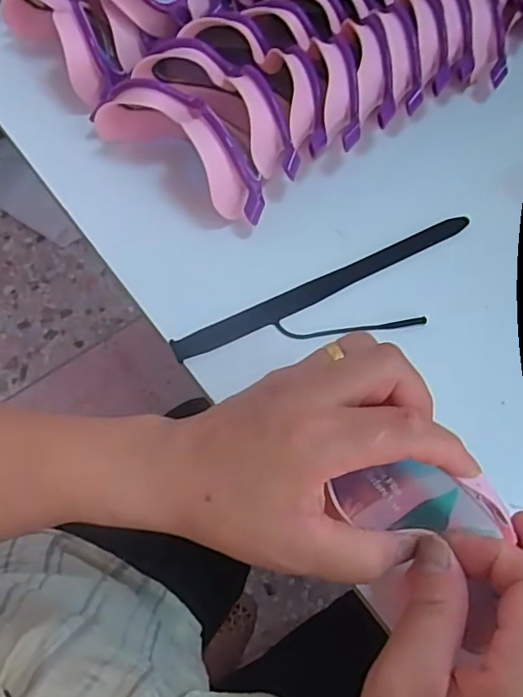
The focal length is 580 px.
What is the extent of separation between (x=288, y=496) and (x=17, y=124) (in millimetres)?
388

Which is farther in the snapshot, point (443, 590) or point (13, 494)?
point (13, 494)

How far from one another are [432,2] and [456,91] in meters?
0.07

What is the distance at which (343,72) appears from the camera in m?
0.38

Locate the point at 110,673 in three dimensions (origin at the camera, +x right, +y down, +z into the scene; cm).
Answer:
(-8.0, 17.3, 30.6)

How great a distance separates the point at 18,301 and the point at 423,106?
41.01 inches

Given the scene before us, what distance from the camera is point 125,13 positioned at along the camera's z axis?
1.393 ft

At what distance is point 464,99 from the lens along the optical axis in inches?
17.31

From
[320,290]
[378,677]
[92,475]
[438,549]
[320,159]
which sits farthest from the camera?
[320,159]

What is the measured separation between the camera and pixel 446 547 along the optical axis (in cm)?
23.9

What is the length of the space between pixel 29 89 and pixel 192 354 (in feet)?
0.98

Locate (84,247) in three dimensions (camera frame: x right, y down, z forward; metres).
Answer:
(-0.393, -0.223, 1.281)

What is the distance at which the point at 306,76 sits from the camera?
1.264 ft

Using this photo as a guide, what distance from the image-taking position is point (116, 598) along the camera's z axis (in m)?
0.42

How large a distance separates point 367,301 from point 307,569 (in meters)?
0.18

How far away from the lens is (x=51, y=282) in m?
1.26

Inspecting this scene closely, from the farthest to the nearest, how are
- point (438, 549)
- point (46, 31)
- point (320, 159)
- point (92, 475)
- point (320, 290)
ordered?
point (46, 31)
point (320, 159)
point (320, 290)
point (92, 475)
point (438, 549)

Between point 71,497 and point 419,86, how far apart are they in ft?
1.14

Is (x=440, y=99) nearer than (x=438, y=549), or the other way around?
(x=438, y=549)

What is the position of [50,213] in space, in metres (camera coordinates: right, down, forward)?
(-0.491, -0.314, 1.346)

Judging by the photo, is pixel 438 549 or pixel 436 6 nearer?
pixel 438 549

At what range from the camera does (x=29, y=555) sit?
44.1 centimetres

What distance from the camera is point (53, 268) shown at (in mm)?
1269
